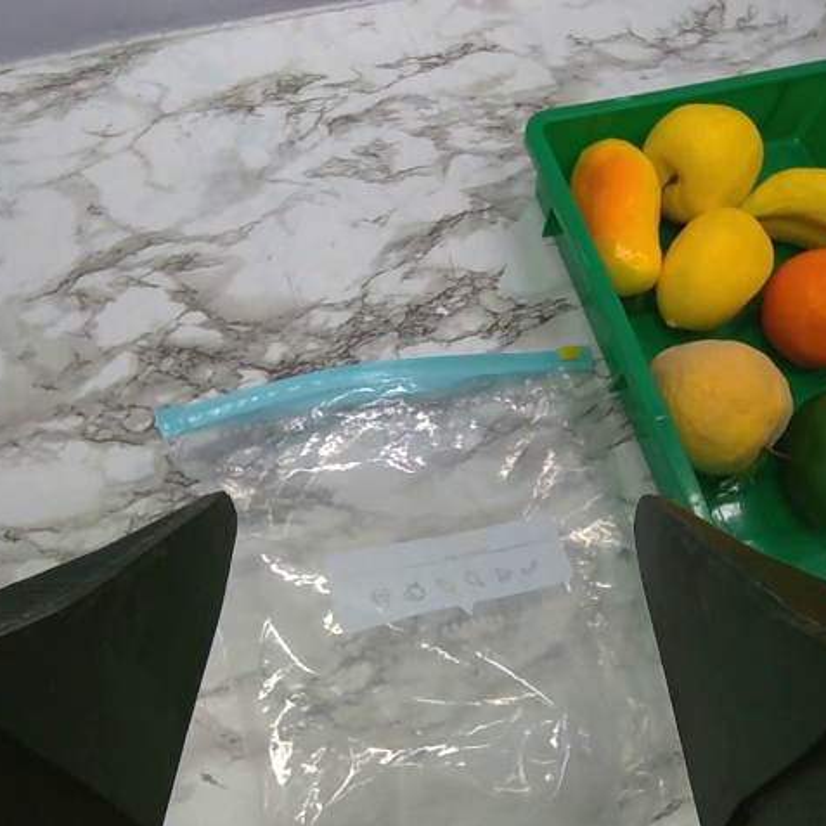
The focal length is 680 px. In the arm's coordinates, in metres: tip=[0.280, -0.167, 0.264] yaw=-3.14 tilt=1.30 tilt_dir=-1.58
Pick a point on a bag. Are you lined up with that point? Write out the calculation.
Bag: pixel (442, 641)
Going straight down, the gripper lands at: (426, 644)
Error right in the image ~ 0.009 m
Error up in the image ~ 0.002 m
Image right, in the arm's axes = (cos(yaw), sin(yaw)) = (cos(-3.14), sin(-3.14)) = (-1.000, -0.002)
Image up, in the arm's axes = (-sin(yaw), cos(yaw)) = (0.002, -1.000)
Move = error right * image right + error up * image up = 0.009 * (-1.000, -0.002) + 0.002 * (0.002, -1.000) = (-0.009, -0.002) m
Target = tip + move = (0.280, -0.167) + (-0.009, -0.002) = (0.271, -0.169) m
Distance to move = sqrt((-0.009)**2 + (-0.002)**2) = 0.009 m
Lined up (within 0.02 m)? 0.009 < 0.02, so yes
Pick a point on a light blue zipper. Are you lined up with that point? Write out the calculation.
Light blue zipper: pixel (352, 385)
Going straight down, the gripper lands at: (426, 644)
Error right in the image ~ -0.045 m
Error up in the image ~ 0.131 m
Image right, in the arm's axes = (cos(yaw), sin(yaw)) = (cos(-3.14), sin(-3.14)) = (-1.000, -0.002)
Image up, in the arm's axes = (-sin(yaw), cos(yaw)) = (0.002, -1.000)
Move = error right * image right + error up * image up = -0.045 * (-1.000, -0.002) + 0.131 * (0.002, -1.000) = (0.045, -0.131) m
Target = tip + move = (0.280, -0.167) + (0.045, -0.131) = (0.325, -0.298) m
Distance to move = sqrt(0.045**2 + (-0.131)**2) = 0.139 m
Lined up (within 0.02 m)? 0.139 >= 0.02, so no
